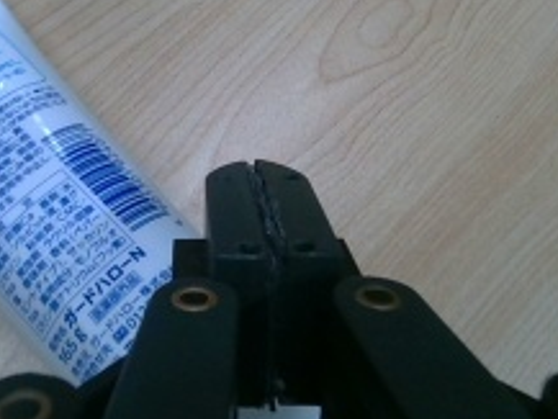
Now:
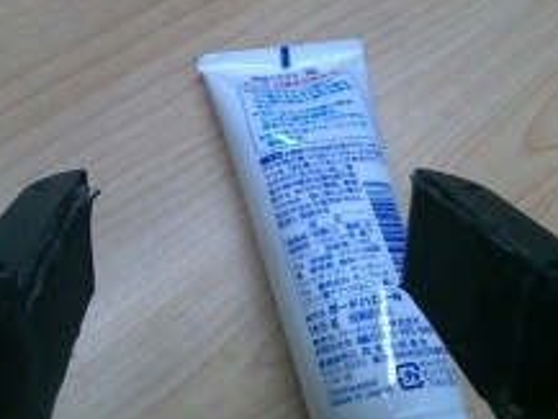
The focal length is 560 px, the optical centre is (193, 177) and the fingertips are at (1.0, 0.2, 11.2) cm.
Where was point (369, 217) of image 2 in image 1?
[64, 177]
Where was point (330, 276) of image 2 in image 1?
[48, 279]
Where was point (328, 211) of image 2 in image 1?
[12, 200]
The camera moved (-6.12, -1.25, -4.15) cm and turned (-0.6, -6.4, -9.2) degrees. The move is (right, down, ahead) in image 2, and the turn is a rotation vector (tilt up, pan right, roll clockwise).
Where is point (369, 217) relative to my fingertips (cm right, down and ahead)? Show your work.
Same point in image 1: (64, 177)
Lens distortion: small
With the camera's turn undone = (64, 177) rotated by (0.6, 6.4, 9.2) degrees = (130, 156)
Disparity in x = 130 − 369 = -239 px
Pixels from centre = 130 − 193 = -63 px
Depth = (focal length × move right − pixels from centre × move ahead) / disparity = (560 × (-6.12) − (-63) × (-4.15)) / (-239) = (-3427.2 − 261.45) / (-239) = -3688.65 / (-239) = 15.4 cm
Right of the camera = (x − centre x) × depth / focal length = (369 − 193) × 15.4 / 560 = 4.8 cm
Down from the camera = (y − centre y) × depth / focal length = (217 − 177) × 15.4 / 560 = 1.1 cm
Offset = (right, down, depth) − fingertips = (4.8, 1.1, 15.4) − (1.0, 0.2, 11.2) = (3.8, 0.9, 4.2) cm
Between the fingers? no
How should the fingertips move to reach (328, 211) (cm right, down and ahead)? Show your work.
Same point in image 1: (12, 200)
Lens distortion: small
With the camera's turn undone = (12, 200) rotated by (0.6, 6.4, 9.2) degrees = (78, 170)
Disparity in x = 78 − 328 = -250 px
Pixels from centre = 78 − 193 = -115 px
Depth = (focal length × move right − pixels from centre × move ahead) / disparity = (560 × (-6.12) − (-115) × (-4.15)) / (-250) = (-3427.2 − 477.25) / (-250) = -3904.45 / (-250) = 15.6 cm
Right of the camera = (x − centre x) × depth / focal length = (328 − 193) × 15.6 / 560 = 3.8 cm
Down from the camera = (y − centre y) × depth / focal length = (211 − 177) × 15.6 / 560 = 0.9 cm
Offset = (right, down, depth) − fingertips = (3.8, 0.9, 15.6) − (1.0, 0.2, 11.2) = (2.8, 0.7, 4.4) cm
Between the fingers? no
